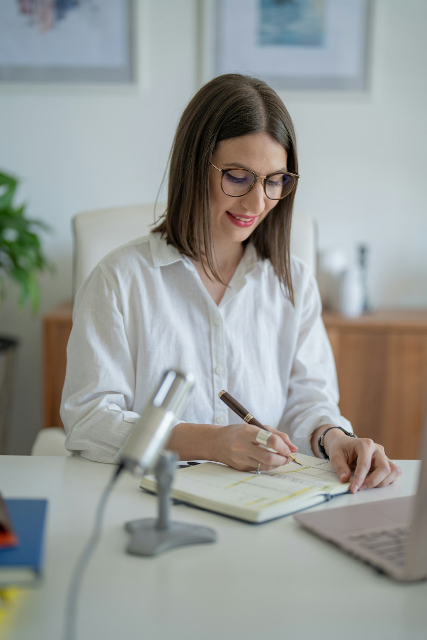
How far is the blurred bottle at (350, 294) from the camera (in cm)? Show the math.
Endpoints: (352, 264), (350, 317)
Actual span ≈ 20.3 cm
Apparent span = √((352 − 350)² + (317 − 264)²) = 53 px
Focal length ≈ 630 px
Distance from the camera = focal length × actual span ÷ apparent span = 630 × 20.3 ÷ 53 = 241.3 cm
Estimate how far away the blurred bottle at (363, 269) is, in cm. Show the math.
Endpoints: (362, 243), (365, 312)
Actual span ≈ 27.7 cm
Apparent span = √((365 − 362)² + (312 − 243)²) = 69 px
Distance from the camera = focal length × actual span ÷ apparent span = 630 × 27.7 ÷ 69 = 252.9 cm
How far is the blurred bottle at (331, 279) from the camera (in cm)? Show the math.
Endpoints: (331, 248), (331, 310)
Actual span ≈ 24.5 cm
Apparent span = 310 − 248 = 62 px
Distance from the camera = focal length × actual span ÷ apparent span = 630 × 24.5 ÷ 62 = 249.0 cm
